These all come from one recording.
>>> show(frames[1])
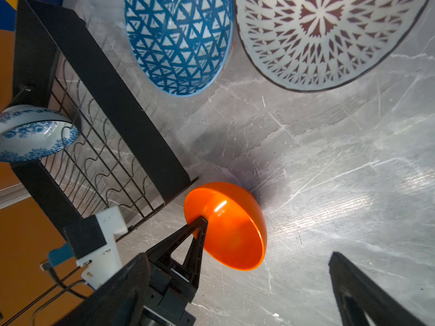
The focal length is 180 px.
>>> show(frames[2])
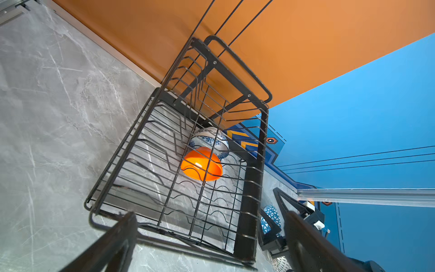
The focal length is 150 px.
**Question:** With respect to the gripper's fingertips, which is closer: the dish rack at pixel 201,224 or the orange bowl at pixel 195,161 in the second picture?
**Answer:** the orange bowl

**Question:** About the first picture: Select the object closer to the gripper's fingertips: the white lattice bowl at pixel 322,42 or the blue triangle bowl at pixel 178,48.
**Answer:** the white lattice bowl

